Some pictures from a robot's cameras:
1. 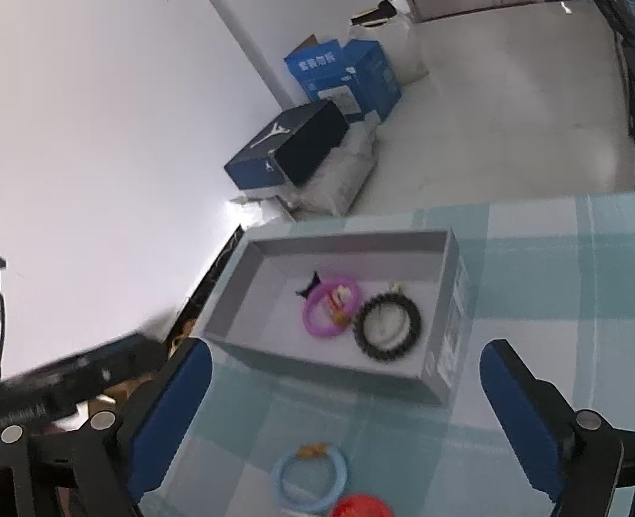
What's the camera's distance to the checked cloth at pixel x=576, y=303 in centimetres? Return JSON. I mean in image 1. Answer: {"estimate_cm": 19.5}
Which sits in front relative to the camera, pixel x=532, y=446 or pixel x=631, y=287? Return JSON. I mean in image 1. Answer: {"estimate": "pixel x=532, y=446"}
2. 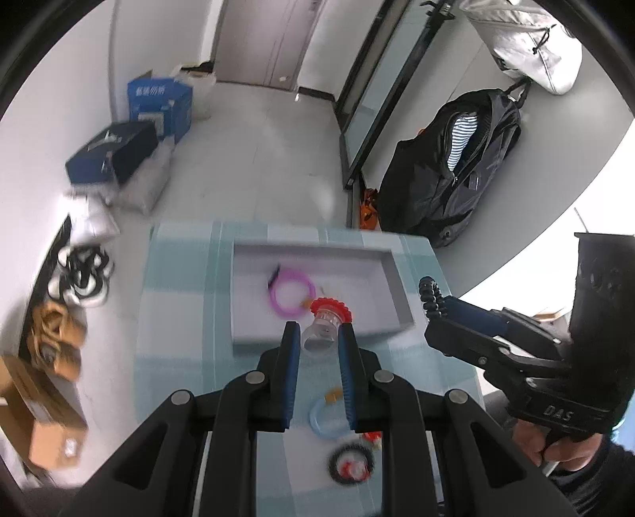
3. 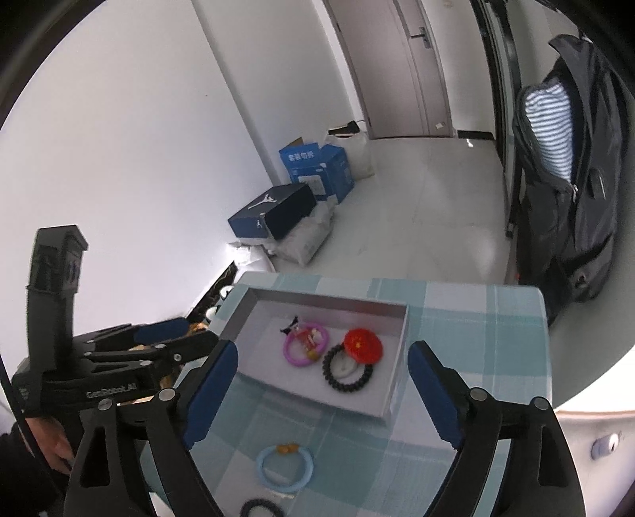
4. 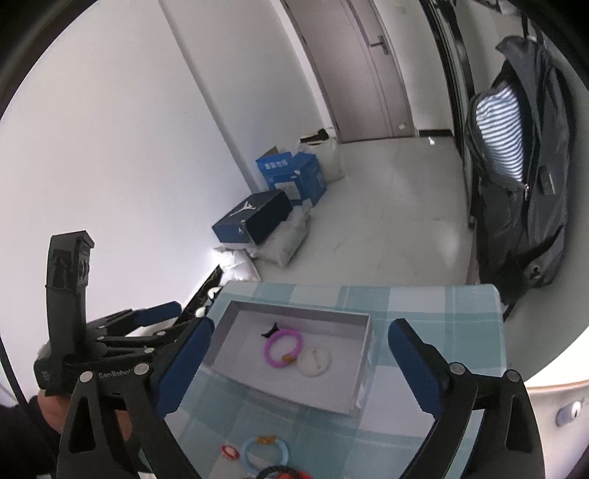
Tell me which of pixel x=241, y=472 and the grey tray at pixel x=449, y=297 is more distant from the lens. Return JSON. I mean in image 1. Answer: {"estimate": "pixel x=241, y=472"}
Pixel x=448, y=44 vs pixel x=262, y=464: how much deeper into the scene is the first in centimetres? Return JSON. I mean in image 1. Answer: {"estimate_cm": 130.7}
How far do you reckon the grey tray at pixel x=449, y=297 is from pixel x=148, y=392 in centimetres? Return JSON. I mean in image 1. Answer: {"estimate_cm": 17.0}
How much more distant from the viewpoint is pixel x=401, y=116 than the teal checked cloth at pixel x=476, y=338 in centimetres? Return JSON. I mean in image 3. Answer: {"estimate_cm": 164.7}
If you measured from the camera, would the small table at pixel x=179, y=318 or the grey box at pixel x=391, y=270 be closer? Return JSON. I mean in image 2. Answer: {"estimate": "small table"}
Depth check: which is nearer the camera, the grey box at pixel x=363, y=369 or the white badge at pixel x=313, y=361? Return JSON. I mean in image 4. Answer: {"estimate": "grey box"}
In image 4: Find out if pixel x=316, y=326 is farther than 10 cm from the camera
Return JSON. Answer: {"estimate": true}
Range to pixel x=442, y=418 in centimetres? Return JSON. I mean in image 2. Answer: {"estimate_cm": 6.1}
